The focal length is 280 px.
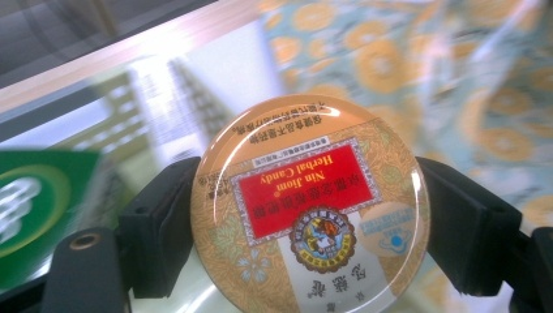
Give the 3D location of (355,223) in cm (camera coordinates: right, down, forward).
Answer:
(1.9, 1.7, 7.0)

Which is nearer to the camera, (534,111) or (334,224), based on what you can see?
(334,224)

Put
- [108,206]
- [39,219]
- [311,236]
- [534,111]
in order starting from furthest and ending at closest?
[534,111] > [108,206] > [39,219] > [311,236]

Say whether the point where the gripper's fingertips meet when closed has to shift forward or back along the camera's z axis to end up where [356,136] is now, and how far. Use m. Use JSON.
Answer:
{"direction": "back", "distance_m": 0.038}

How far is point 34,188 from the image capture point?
0.161 metres

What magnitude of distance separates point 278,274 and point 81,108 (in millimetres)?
220

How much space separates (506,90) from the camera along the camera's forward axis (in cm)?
34.2

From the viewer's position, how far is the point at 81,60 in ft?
1.175

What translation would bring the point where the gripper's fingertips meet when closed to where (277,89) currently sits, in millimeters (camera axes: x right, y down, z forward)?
(-9, -85, 212)

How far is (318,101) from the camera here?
3.11 inches

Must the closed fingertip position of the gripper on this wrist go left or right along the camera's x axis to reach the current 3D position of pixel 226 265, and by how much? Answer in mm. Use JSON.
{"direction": "left", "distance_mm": 22}

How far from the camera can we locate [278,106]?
0.079 metres

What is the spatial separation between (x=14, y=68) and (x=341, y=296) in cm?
159.7

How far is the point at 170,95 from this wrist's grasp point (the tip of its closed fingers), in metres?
0.119

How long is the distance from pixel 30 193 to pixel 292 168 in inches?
6.63

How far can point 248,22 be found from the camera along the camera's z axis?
407mm

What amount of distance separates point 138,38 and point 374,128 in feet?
1.351

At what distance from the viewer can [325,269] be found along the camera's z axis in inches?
2.65

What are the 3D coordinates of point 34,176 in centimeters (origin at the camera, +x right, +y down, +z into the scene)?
(-14.3, 1.2, 16.5)

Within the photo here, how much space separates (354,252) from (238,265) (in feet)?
0.092

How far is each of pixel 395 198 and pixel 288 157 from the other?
1.15 inches

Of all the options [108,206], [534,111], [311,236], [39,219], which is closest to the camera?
[311,236]

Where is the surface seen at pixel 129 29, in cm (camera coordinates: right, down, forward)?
(-71.6, -62.1, 137.0)

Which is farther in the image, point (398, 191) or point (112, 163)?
point (112, 163)

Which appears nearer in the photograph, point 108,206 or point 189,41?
point 108,206

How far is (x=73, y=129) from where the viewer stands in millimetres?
221

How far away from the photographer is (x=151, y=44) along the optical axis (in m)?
0.382
